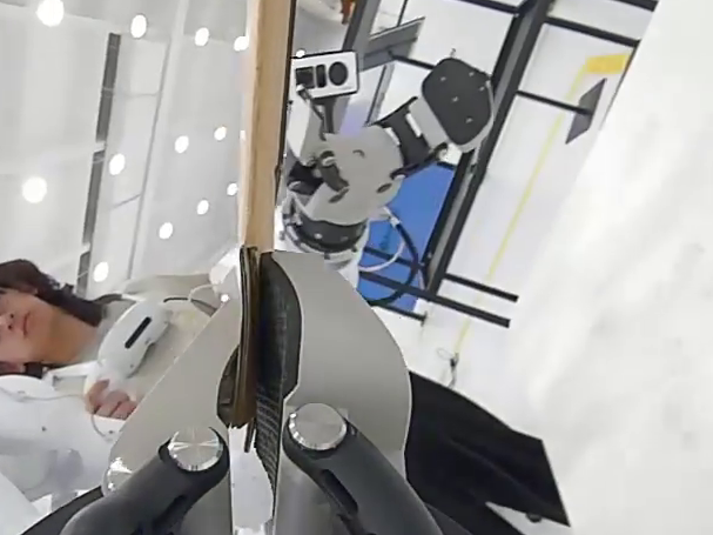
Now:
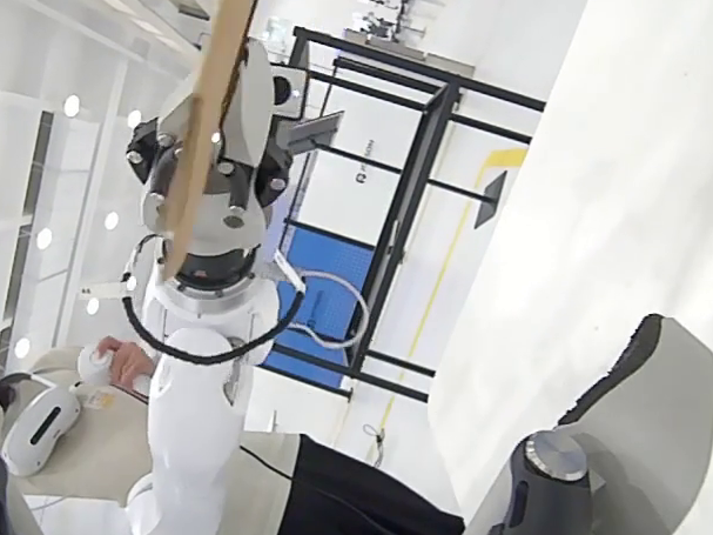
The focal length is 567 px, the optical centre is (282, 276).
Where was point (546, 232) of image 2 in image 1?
[646, 147]
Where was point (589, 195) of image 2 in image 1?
[698, 106]
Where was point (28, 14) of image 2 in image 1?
out of view
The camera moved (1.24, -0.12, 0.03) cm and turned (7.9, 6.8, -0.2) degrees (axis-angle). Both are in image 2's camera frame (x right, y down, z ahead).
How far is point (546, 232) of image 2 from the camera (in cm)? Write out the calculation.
Same point in image 1: (646, 147)
Lens distortion: too large to triangulate
Estimated depth ≈ 56.4 cm
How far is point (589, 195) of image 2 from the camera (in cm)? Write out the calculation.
Same point in image 1: (698, 106)
Lens distortion: too large to triangulate
Estimated depth ≈ 48.9 cm
